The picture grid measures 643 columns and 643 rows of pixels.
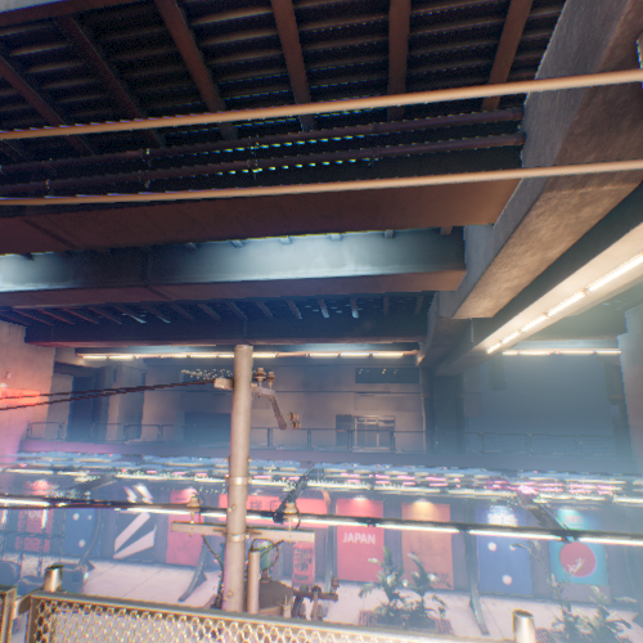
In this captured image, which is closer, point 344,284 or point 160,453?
point 344,284

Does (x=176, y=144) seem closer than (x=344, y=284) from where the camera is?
Yes

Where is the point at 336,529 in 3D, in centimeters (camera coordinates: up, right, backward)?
(-1195, 79, -2316)

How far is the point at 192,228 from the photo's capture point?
411 inches

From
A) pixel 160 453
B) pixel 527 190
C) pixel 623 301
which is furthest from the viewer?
pixel 160 453

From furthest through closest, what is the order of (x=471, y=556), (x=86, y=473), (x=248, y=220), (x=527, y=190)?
(x=471, y=556) > (x=86, y=473) > (x=248, y=220) > (x=527, y=190)

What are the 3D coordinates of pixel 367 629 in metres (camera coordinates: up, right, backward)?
(-1.38, 0.20, -1.79)

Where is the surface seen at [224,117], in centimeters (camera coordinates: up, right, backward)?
(84, -41, -173)

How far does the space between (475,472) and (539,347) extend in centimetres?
1510

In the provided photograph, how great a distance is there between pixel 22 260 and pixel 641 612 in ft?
102

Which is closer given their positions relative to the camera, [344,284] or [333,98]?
[333,98]

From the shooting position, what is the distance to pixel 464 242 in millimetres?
13551

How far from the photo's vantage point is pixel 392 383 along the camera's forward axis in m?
44.9

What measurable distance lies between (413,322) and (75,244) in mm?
18197

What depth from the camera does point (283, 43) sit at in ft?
23.0

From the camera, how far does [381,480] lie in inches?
925

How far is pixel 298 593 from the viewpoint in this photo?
22.7 ft

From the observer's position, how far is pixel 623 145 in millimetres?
6487

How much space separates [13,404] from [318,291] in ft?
80.1

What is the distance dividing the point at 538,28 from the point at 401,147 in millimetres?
2705

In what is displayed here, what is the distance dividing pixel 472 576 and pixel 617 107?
2146 centimetres

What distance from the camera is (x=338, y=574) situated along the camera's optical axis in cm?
2258

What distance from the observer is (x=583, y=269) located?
9.18 meters
